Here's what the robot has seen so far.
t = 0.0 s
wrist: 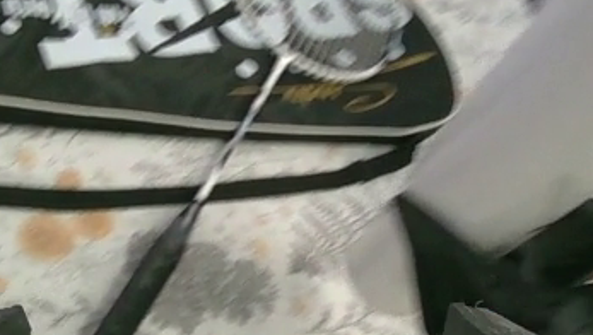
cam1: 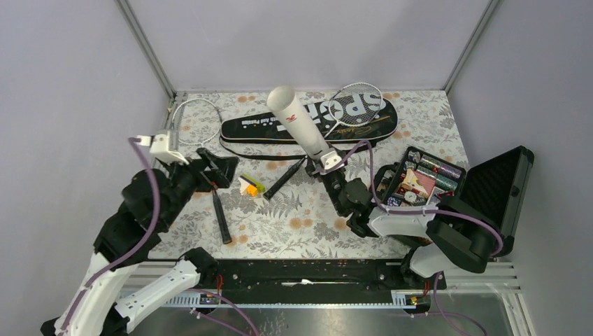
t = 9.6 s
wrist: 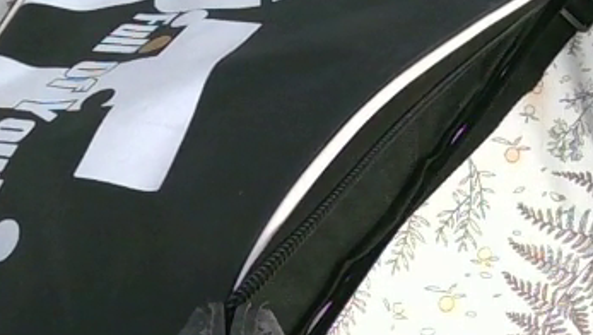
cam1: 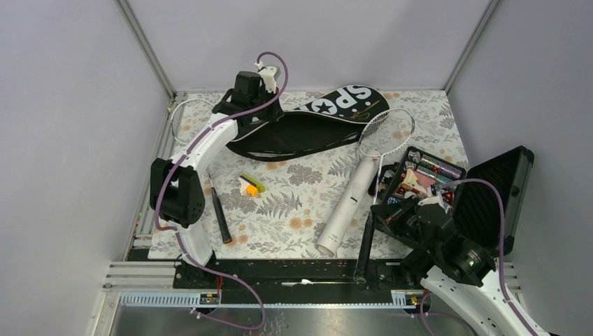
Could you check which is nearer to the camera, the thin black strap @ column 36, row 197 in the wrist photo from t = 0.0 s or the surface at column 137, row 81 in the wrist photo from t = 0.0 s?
The thin black strap @ column 36, row 197 in the wrist photo from t = 0.0 s, by the look of it.
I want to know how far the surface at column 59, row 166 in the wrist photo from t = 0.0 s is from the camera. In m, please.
Depth: 0.562 meters.
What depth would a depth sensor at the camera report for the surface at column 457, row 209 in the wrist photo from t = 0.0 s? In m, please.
Depth: 0.359 meters.
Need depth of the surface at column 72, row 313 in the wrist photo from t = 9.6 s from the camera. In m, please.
Somewhere near 0.161 meters.
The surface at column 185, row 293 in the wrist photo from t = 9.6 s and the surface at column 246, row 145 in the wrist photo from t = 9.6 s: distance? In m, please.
I'd say 0.040 meters.
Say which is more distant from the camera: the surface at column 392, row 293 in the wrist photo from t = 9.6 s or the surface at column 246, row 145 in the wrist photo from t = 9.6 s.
The surface at column 392, row 293 in the wrist photo from t = 9.6 s is further.
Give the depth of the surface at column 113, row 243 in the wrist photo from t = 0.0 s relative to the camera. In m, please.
The depth is 0.549 meters.
